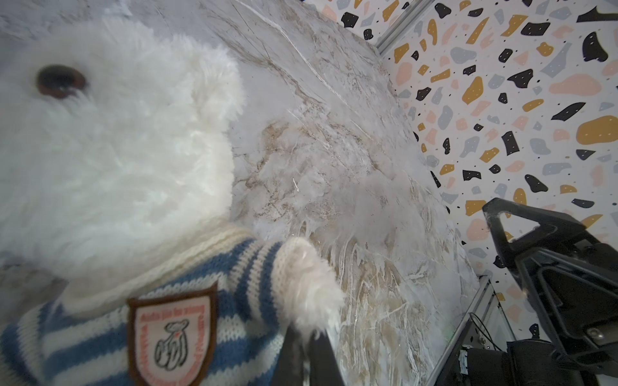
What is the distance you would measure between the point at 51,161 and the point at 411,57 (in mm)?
836

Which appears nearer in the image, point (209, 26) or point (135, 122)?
point (135, 122)

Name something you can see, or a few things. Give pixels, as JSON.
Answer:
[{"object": "blue-and-white striped shirt", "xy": [84, 334]}]

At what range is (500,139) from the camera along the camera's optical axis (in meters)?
0.56

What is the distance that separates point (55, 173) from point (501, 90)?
0.79 metres

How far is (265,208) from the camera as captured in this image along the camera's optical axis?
0.25 m

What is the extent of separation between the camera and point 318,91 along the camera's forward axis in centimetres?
39.8

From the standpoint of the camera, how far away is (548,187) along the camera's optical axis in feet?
1.69

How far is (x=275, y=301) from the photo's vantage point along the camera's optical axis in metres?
0.09

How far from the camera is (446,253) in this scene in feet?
1.63

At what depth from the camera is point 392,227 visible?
39.9 centimetres

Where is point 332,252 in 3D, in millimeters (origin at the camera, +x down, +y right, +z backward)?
(61, 37, -291)

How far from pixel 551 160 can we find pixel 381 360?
23.61 inches

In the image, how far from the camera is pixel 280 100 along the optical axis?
1.067 feet

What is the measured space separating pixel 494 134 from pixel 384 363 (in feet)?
1.99

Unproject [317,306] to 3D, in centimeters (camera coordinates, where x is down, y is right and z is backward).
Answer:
(3.6, 0.5, -8.0)

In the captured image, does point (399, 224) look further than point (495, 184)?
No

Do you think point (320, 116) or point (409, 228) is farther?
point (409, 228)
